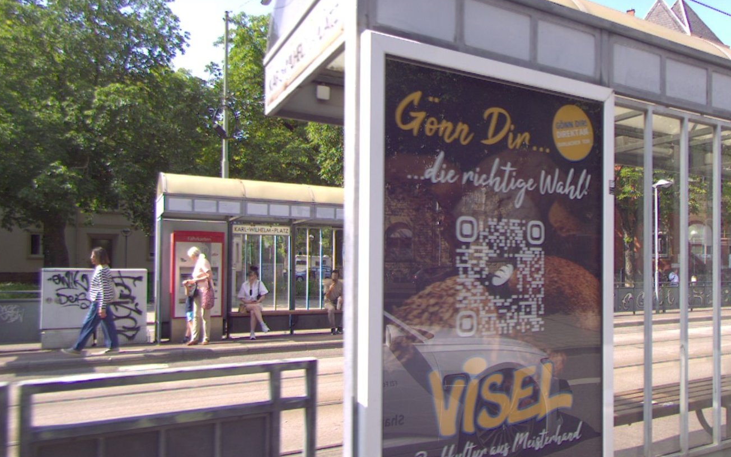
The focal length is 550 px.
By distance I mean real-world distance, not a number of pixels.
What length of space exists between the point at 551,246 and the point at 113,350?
26.0 ft

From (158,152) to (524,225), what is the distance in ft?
85.8

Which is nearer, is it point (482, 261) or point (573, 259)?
point (482, 261)

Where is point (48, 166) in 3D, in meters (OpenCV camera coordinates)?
(-10.44, -1.94, 19.72)

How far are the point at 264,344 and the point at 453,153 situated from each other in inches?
310

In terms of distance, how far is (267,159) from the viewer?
2367 centimetres

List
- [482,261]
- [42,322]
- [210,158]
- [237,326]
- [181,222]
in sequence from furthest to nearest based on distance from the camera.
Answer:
[210,158]
[237,326]
[181,222]
[42,322]
[482,261]

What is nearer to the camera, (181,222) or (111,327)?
(111,327)

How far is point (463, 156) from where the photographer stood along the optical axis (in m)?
2.25

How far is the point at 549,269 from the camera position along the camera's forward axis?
2442 millimetres

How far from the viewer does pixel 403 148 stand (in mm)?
2143

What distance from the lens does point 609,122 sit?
102 inches

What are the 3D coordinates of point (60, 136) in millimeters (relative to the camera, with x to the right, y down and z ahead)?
(-10428, -3015, 20464)

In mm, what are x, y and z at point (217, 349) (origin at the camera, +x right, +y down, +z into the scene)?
(-2368, 1892, 9150)

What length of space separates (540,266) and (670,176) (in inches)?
41.5

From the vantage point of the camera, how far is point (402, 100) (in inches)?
82.2

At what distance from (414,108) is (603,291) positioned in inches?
48.2

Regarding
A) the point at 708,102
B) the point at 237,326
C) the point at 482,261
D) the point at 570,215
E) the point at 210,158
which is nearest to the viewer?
the point at 482,261

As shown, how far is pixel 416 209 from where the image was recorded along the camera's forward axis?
2168 millimetres

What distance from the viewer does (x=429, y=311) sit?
2164mm

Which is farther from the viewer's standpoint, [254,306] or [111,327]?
[254,306]

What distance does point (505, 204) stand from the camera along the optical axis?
2.35 m

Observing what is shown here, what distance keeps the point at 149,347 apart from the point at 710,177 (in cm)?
824
